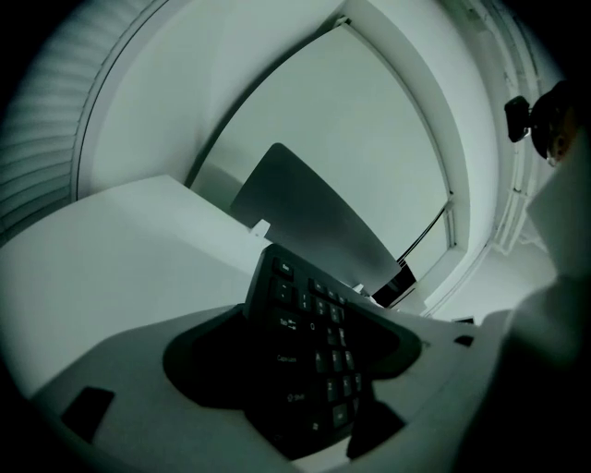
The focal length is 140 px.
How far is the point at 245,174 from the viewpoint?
488mm

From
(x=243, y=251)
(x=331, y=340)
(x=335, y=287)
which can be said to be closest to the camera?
(x=331, y=340)

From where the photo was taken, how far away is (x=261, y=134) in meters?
0.431

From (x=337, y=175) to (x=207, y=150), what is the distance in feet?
1.838

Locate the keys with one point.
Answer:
(309,356)

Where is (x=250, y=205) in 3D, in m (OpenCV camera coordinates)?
(-0.124, -0.089, 0.379)

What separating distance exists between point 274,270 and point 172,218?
282mm

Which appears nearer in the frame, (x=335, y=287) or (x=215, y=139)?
(x=335, y=287)

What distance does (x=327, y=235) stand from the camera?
1.492 feet

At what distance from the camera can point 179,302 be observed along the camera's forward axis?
15.2 centimetres

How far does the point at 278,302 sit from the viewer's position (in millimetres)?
96

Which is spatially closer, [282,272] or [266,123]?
[282,272]

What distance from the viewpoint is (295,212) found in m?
0.405

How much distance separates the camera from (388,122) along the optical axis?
1.466 feet

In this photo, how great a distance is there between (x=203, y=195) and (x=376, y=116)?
2.610ft

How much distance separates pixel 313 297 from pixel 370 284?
65.6 centimetres

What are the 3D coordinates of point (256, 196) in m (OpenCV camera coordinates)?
(-0.105, -0.112, 0.367)

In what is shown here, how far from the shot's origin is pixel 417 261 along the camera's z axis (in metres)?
1.045
